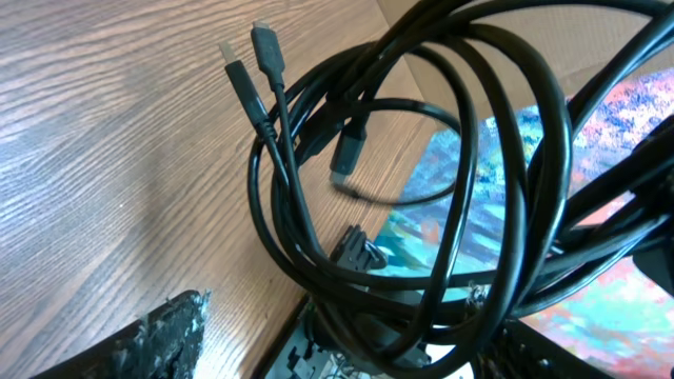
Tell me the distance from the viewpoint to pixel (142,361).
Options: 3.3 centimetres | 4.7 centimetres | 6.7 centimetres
6.7 centimetres
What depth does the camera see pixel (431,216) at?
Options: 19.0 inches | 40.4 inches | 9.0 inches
40.4 inches
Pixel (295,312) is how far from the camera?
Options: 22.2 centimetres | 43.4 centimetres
43.4 centimetres
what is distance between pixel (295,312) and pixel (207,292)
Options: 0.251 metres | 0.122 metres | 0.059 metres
0.122 metres
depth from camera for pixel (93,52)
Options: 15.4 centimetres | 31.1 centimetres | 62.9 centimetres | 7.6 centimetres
31.1 centimetres
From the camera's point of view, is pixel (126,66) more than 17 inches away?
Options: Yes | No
No
